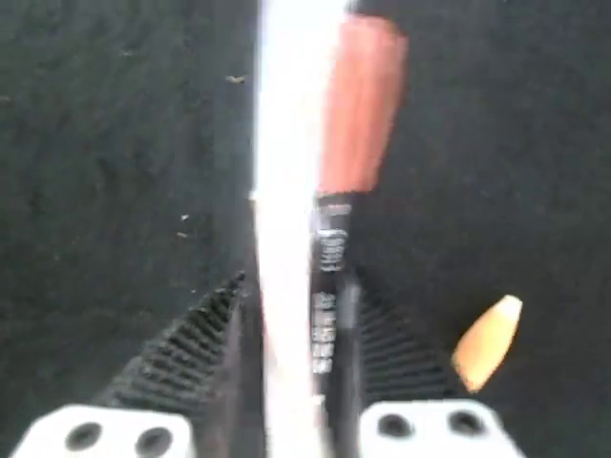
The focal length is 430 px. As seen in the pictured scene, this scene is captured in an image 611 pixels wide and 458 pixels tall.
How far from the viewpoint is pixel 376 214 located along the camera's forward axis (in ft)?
0.390

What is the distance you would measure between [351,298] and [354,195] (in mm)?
27

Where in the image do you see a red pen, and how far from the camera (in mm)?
(361, 104), 106 mm

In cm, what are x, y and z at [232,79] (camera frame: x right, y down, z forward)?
(-1.7, -3.7, 11.1)

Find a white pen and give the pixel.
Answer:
(287, 134)

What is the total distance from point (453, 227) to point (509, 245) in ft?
0.055

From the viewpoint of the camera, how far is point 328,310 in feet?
0.390

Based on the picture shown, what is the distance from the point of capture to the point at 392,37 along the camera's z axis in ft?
0.350

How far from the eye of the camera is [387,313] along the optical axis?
4.23 inches

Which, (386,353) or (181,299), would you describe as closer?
(386,353)

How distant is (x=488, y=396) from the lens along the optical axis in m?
0.133

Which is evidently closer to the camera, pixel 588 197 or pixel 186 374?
pixel 186 374

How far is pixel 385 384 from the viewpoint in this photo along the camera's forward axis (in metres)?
0.088

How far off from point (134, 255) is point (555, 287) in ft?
0.393

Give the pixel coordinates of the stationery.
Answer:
(305, 239)

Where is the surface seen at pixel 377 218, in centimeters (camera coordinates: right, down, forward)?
(2.1, -0.1, 11.9)

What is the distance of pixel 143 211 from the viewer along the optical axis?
11.9 centimetres

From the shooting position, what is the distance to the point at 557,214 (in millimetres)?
119

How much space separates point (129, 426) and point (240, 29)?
9.0cm
